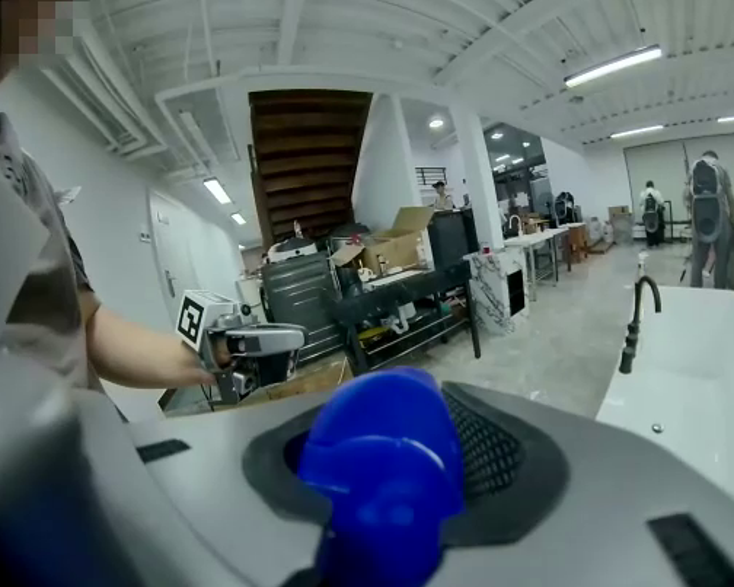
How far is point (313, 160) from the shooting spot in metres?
2.549

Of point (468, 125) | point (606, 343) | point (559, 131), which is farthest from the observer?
point (559, 131)

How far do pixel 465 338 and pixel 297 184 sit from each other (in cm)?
278.0

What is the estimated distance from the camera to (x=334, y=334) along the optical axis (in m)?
1.880

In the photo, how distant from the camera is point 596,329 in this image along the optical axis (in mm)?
1402

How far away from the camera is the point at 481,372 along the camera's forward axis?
5.155ft

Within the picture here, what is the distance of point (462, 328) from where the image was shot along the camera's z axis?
2357 mm

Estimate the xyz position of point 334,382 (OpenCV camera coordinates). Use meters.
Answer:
(-0.278, 0.724, 1.773)

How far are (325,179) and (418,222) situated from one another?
1625 millimetres

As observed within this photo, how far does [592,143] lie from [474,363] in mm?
7275

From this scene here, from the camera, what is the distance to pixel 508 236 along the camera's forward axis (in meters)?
2.847

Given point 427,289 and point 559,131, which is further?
point 559,131

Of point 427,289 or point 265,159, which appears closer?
point 427,289

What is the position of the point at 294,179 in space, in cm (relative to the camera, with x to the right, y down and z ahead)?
(-98.4, -146.2, 266.7)

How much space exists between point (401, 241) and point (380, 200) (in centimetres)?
114.7

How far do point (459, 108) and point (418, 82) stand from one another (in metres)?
0.695

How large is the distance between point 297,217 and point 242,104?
5.441ft

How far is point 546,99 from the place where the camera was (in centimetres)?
194.5

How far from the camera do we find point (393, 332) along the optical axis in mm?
1879

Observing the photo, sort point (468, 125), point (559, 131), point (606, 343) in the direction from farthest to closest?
point (559, 131), point (468, 125), point (606, 343)

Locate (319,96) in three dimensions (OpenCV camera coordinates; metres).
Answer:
(-0.574, -2.009, 1.806)

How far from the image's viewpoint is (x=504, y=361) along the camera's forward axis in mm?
1582

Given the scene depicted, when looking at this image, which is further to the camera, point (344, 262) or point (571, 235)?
point (571, 235)
